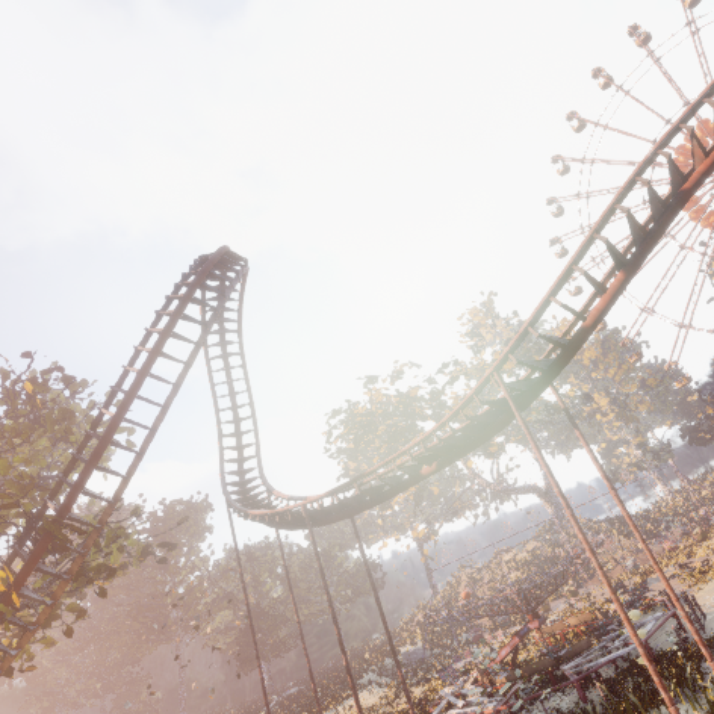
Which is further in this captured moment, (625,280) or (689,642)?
(689,642)

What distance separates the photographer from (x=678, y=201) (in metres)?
11.7

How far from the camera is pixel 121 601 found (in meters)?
80.4

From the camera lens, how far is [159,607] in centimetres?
6445

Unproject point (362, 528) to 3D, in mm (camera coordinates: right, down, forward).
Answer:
(1222, 25916, 78084)

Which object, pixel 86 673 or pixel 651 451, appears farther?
pixel 86 673

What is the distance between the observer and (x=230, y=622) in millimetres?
78448

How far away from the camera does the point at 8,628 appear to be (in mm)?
17252

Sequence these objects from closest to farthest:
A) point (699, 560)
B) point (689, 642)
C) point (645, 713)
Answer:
point (645, 713), point (689, 642), point (699, 560)

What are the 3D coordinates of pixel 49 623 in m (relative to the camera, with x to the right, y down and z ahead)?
(-11.51, 9.91, 20.50)

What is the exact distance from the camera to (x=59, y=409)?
2232cm

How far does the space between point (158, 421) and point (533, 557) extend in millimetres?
42735

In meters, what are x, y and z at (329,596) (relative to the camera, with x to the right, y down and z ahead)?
(-0.89, 8.35, 18.31)

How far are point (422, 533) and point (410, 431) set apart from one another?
13.8 meters

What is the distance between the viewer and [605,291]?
39.5ft

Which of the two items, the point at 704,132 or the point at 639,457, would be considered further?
the point at 639,457

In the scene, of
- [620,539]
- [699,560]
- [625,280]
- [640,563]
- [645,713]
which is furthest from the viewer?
[620,539]

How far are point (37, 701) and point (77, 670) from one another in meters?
11.5

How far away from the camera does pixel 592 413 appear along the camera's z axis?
5521 cm

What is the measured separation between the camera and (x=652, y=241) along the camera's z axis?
462 inches

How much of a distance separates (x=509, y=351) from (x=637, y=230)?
181 inches

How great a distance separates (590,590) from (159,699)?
59895 millimetres

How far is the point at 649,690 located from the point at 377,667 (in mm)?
33268
